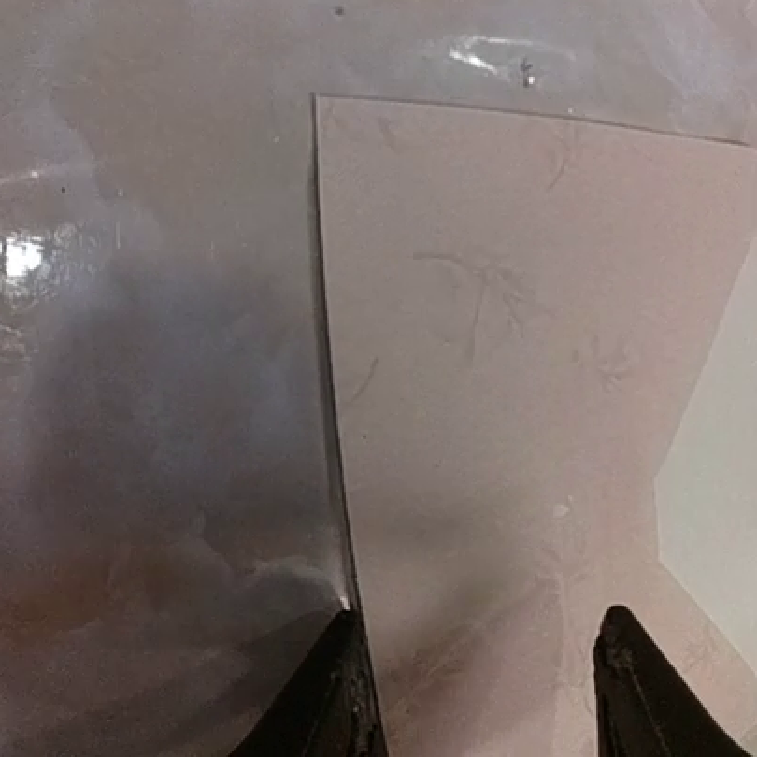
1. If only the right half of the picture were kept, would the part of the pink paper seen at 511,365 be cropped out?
No
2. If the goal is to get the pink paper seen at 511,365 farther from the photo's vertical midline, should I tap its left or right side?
Left
